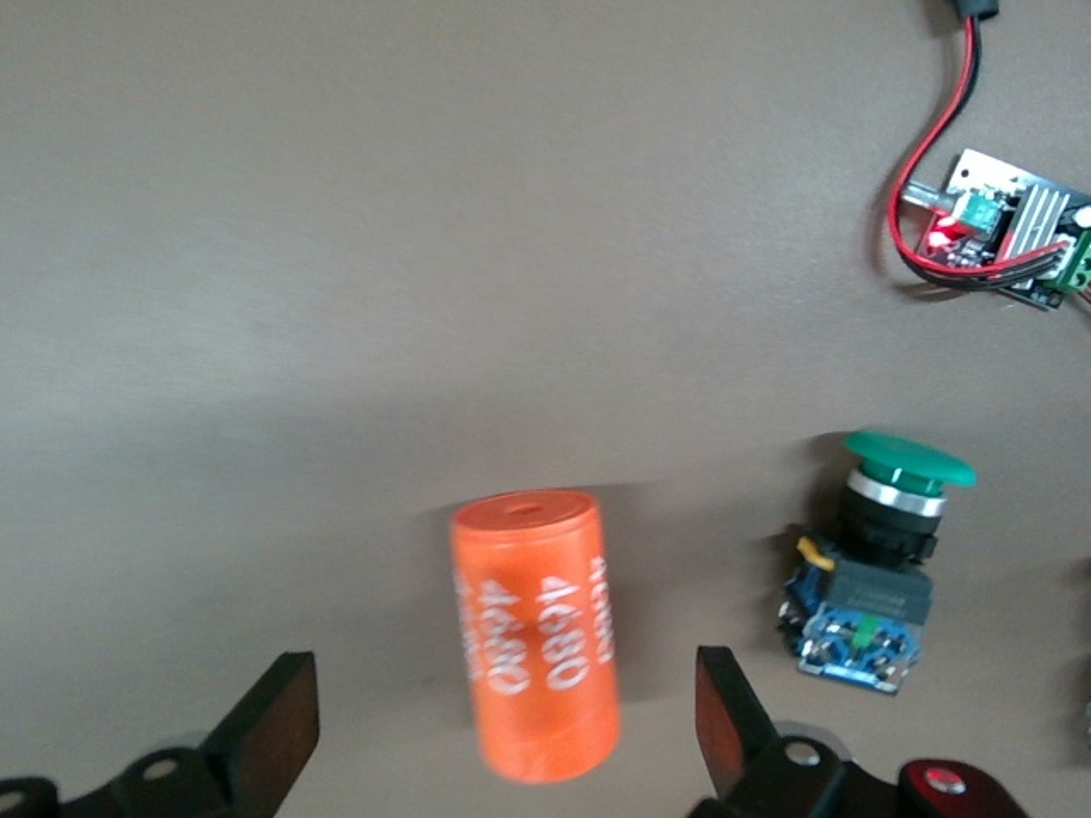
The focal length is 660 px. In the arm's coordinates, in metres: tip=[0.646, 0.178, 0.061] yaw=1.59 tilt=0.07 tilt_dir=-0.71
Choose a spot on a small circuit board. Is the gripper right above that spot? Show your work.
Small circuit board: pixel (1006, 212)
Going straight down, the gripper lands at: (518, 623)
Gap right in the picture ≈ 0.150 m
Gap up in the picture ≈ 0.116 m
Picture right, in the arm's axes = (cos(yaw), sin(yaw)) = (cos(1.59), sin(1.59)) = (-0.019, 1.000)
Picture up, in the arm's axes = (-sin(yaw), cos(yaw)) = (-1.000, -0.019)
Move = gap right × picture right + gap up × picture up = 0.150 × (-0.019, 1.000) + 0.116 × (-1.000, -0.019) = (-0.119, 0.148) m
New position = tip + move = (0.646, 0.178) + (-0.119, 0.148) = (0.527, 0.326) m
Length of the move = √((-0.119)² + 0.148²) = 0.190 m
Lined up (within 0.02 m)? 0.190 ≥ 0.02, so no
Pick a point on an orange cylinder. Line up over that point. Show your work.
Orange cylinder: pixel (529, 546)
Going straight down, the gripper lands at: (518, 623)
Gap right in the picture ≈ 0.003 m
Gap up in the picture ≈ 0.023 m
Picture right, in the arm's axes = (cos(yaw), sin(yaw)) = (cos(1.59), sin(1.59)) = (-0.019, 1.000)
Picture up, in the arm's axes = (-sin(yaw), cos(yaw)) = (-1.000, -0.019)
Move = gap right × picture right + gap up × picture up = 0.003 × (-0.019, 1.000) + 0.023 × (-1.000, -0.019) = (-0.023, 0.003) m
New position = tip + move = (0.646, 0.178) + (-0.023, 0.003) = (0.623, 0.181) m
Length of the move = √((-0.023)² + 0.003²) = 0.023 m
Already lined up (within 0.02 m)? 0.023 ≥ 0.02, so no
